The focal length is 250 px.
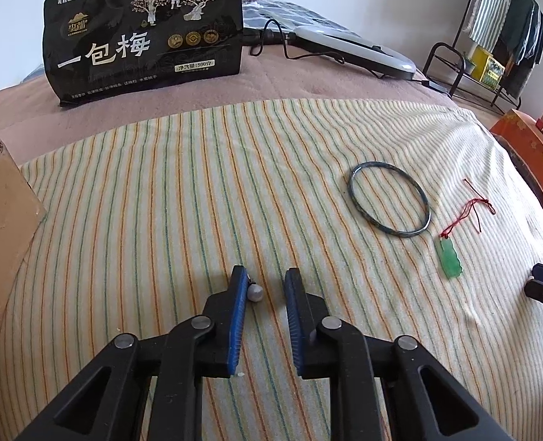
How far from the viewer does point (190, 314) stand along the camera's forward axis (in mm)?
110

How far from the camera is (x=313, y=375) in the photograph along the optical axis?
6.6 cm

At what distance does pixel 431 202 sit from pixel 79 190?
0.882 ft

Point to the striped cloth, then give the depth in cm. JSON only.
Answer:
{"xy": [181, 181], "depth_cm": 15.4}

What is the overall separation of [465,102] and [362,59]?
1971 millimetres

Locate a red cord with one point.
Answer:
(471, 207)

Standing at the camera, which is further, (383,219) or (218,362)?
(383,219)

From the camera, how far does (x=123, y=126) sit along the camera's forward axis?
0.177 m

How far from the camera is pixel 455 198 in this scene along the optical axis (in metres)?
0.187

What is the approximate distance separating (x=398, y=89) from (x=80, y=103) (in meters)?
0.448

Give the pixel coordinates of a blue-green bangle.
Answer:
(351,188)

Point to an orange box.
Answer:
[536,162]

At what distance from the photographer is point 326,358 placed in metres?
0.067

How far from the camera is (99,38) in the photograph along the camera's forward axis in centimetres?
16.6

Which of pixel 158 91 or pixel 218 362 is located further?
pixel 158 91

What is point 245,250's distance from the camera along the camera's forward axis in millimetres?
133

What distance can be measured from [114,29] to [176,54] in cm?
8.2

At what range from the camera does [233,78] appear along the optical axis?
0.257m

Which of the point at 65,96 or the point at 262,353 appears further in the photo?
the point at 65,96

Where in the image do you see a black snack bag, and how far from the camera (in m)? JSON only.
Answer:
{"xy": [144, 36], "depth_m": 0.190}

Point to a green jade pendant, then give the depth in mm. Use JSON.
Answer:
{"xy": [450, 260], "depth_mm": 147}

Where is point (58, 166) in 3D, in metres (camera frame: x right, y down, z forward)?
(-0.171, -0.042, 0.145)

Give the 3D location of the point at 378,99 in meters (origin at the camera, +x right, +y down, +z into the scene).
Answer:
(0.135, -0.150, 0.269)
